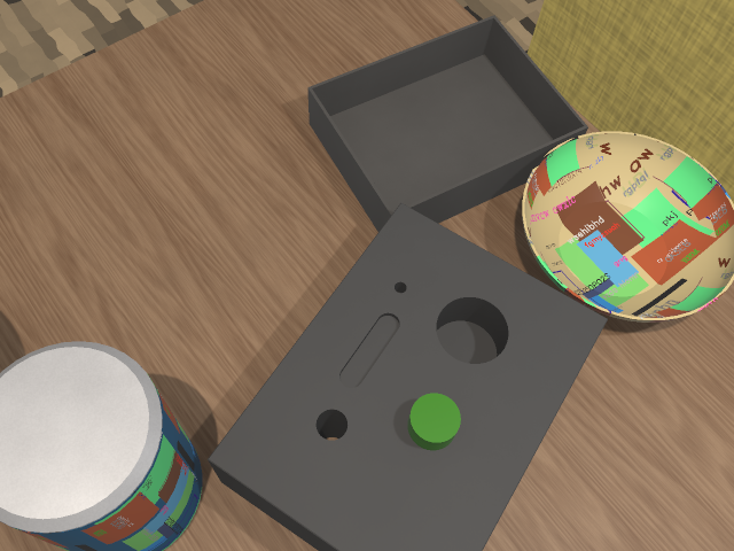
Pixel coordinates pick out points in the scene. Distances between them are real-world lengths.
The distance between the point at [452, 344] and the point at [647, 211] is 6.2 in.
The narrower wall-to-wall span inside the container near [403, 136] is 4.0 in.
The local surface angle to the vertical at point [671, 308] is 42 deg.
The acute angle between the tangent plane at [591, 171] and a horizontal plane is 43 deg.
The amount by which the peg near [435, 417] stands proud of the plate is 0.5 in.
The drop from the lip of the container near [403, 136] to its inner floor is 1.3 in.
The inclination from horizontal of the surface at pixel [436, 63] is 90 deg.
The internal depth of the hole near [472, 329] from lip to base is 1.2 in.
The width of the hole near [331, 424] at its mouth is 0.6 in.
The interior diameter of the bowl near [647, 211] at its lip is 4.8 in.
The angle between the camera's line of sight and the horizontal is 62 deg.
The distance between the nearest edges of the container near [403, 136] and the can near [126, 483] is 6.3 in.
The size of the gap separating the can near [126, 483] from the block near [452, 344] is 0.4 in.
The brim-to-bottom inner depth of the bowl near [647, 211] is 1.3 in.
